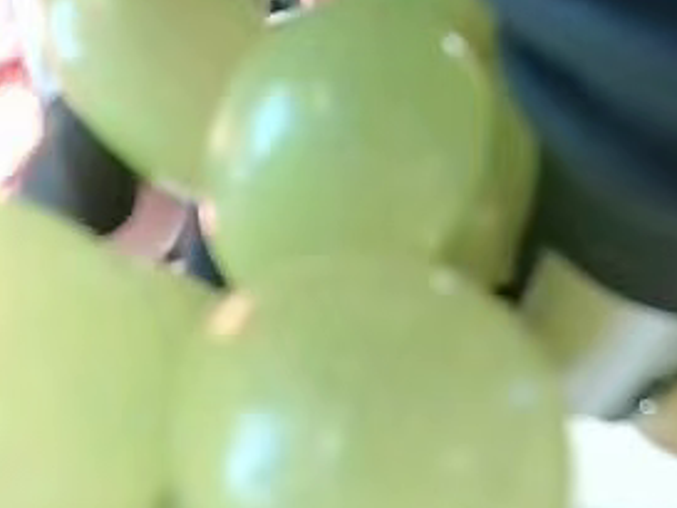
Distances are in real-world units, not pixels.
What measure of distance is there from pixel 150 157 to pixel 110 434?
0.044 m

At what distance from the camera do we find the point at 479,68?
76 millimetres

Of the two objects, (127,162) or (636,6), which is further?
(127,162)

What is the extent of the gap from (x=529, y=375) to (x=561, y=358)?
0.050ft

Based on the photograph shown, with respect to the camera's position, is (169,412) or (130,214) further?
(130,214)

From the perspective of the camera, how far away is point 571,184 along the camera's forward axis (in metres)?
0.069

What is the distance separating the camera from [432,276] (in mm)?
68

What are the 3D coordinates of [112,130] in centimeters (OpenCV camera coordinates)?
(-2.9, -1.6, 9.8)

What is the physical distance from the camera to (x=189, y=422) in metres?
0.065

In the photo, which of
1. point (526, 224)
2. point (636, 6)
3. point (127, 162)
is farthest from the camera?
point (127, 162)

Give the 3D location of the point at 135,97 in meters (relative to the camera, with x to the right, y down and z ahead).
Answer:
(-0.025, -0.019, 0.094)

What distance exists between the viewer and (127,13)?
92 millimetres

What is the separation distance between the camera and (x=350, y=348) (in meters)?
0.063

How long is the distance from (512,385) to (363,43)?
34mm

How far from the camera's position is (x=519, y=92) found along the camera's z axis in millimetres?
69

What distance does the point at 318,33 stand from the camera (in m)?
0.074

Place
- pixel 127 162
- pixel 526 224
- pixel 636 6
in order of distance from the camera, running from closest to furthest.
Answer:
pixel 636 6 → pixel 526 224 → pixel 127 162

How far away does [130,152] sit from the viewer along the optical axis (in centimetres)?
10.0

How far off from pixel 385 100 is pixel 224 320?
25 millimetres

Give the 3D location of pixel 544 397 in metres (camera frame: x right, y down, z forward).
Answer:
(0.018, 0.012, 0.069)

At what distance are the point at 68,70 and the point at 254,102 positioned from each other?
0.034 metres
